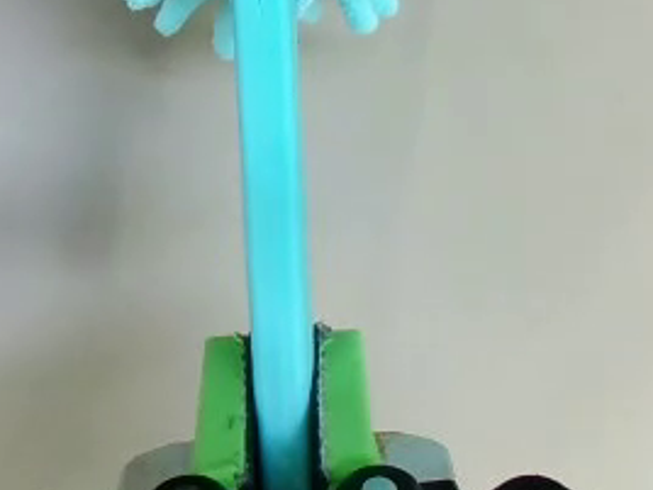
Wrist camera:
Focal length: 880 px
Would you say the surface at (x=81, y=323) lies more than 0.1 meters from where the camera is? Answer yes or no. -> yes
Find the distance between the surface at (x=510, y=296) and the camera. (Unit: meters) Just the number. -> 0.290
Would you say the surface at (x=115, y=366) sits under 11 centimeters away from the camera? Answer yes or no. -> no
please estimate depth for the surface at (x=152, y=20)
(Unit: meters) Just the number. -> 0.235
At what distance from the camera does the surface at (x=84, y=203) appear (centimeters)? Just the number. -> 23.0
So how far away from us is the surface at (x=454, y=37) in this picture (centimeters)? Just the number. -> 27.7
